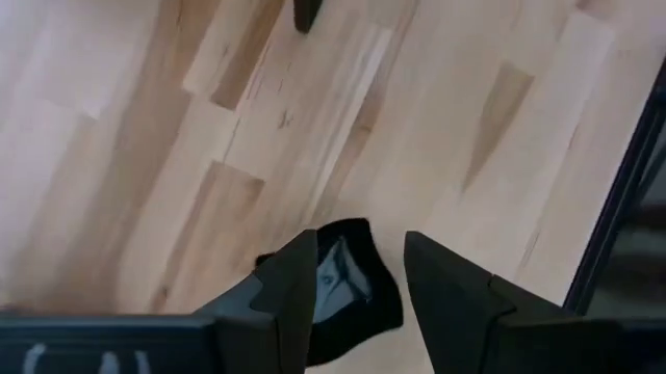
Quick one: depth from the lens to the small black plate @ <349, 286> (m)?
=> About 0.266 m.
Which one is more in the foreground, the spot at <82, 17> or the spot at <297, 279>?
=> Going with the spot at <297, 279>.
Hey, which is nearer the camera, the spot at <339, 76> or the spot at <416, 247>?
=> The spot at <416, 247>, by the look of it.
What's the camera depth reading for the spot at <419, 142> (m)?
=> Maybe 0.277 m.
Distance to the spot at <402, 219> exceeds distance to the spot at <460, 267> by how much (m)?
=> 0.196 m.
